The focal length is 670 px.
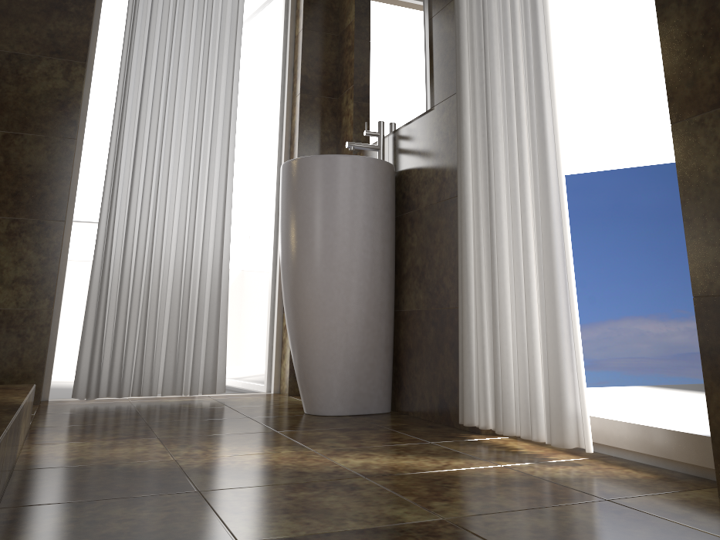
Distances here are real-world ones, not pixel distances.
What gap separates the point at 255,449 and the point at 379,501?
60cm

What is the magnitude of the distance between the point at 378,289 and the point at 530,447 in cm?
80

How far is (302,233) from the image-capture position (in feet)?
7.96

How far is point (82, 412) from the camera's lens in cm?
254

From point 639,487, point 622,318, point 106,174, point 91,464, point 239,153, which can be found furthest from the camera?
point 622,318

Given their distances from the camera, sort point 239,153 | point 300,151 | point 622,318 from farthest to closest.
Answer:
point 622,318 → point 239,153 → point 300,151

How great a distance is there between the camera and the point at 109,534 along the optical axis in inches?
42.9

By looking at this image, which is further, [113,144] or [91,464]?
[113,144]

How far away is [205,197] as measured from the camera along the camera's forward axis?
9.99 ft

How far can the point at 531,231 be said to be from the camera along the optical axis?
179 cm

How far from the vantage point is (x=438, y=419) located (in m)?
2.29

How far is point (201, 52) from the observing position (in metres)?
3.07

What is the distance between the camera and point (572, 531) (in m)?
1.12

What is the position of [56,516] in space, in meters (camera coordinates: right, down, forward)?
(-0.49, 0.39, 1.19)

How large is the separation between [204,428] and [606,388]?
261cm

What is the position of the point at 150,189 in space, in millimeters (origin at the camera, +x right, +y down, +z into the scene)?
(-913, -350, 2916)

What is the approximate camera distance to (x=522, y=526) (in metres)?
1.14

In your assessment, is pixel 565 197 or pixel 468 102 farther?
pixel 468 102

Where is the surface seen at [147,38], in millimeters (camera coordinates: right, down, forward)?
(-985, -1053, 2949)

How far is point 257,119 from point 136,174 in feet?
3.30

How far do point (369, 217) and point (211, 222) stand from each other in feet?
3.08

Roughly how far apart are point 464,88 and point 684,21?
0.84 meters

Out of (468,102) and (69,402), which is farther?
(69,402)
